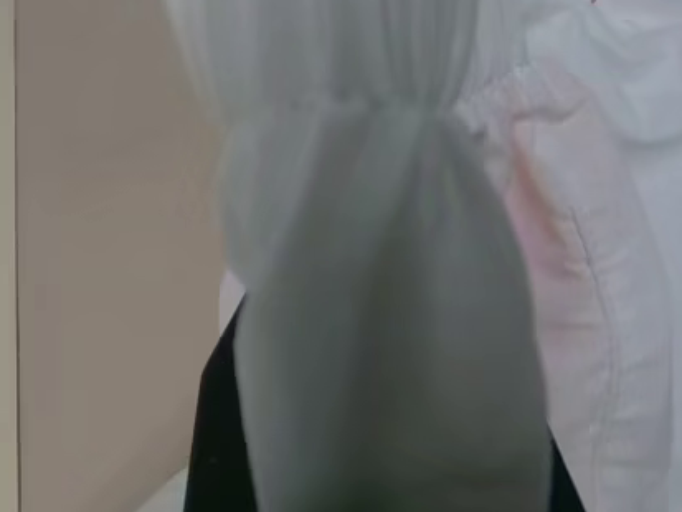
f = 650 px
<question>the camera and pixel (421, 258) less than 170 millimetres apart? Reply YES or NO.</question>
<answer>YES.</answer>
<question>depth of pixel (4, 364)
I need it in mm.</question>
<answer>Around 250 millimetres.</answer>
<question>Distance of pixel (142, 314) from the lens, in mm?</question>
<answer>Around 245 millimetres.</answer>
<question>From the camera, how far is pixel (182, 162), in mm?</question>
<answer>Around 271 millimetres.</answer>
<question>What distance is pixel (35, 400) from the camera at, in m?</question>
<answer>Around 0.242 metres.</answer>
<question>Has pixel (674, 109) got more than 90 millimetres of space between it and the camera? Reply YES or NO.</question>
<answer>YES.</answer>
